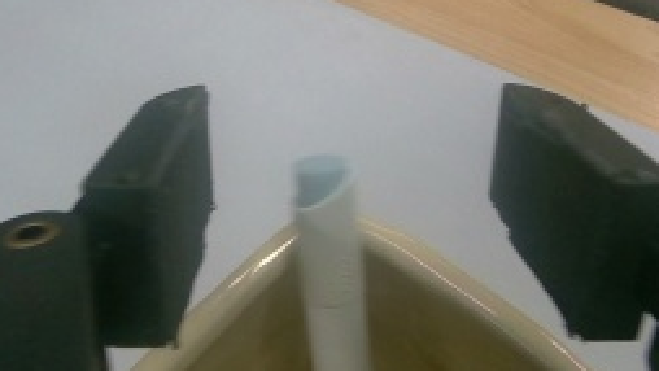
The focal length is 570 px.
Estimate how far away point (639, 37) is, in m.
0.32
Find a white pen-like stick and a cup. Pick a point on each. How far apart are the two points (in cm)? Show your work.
White pen-like stick: pixel (335, 299), depth ≈ 11.0 cm
Cup: pixel (465, 367), depth ≈ 12.6 cm
Offset in the image plane ≈ 3.6 cm
Depth offset = 12.6 - 11.0 = 1.6 cm
Total distance = √(offset in the image plane² + depth offset²) = √(3.6² + 1.6²) = 3.9 cm
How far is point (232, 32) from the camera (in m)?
0.32
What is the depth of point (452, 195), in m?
0.24
